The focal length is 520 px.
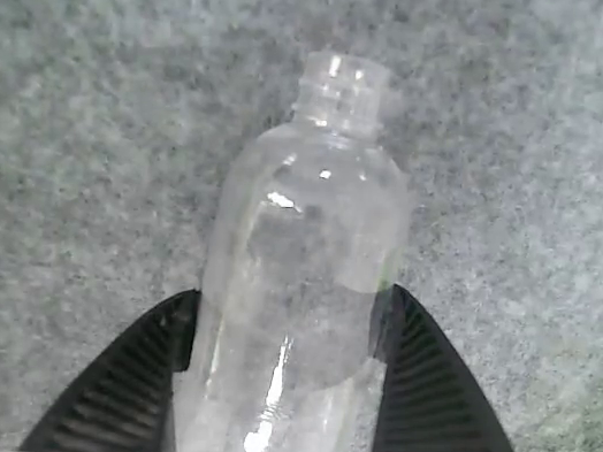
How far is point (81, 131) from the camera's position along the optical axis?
0.12m

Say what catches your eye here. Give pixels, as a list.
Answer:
- clear bottle [304,257]

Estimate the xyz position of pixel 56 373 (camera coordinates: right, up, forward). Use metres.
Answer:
(-0.062, -0.037, 0.131)

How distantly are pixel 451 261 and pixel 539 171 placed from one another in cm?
3.4

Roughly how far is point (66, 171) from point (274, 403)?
0.08 metres

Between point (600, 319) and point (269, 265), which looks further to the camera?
point (600, 319)

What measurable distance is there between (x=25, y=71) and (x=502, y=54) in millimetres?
112

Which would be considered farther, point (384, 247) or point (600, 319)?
point (600, 319)

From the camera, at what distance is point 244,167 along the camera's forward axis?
0.408 ft

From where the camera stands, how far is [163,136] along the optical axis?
0.12m

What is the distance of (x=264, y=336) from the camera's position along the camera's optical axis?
0.13m

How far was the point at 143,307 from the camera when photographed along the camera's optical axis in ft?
0.43

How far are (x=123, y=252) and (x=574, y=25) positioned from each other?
0.13 m

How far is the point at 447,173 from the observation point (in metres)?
0.14

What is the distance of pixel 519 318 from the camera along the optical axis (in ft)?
0.52

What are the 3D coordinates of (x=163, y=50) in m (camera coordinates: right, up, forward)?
(-0.031, 0.039, 0.115)

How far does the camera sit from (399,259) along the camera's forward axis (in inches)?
5.51

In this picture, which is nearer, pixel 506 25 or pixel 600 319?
pixel 506 25
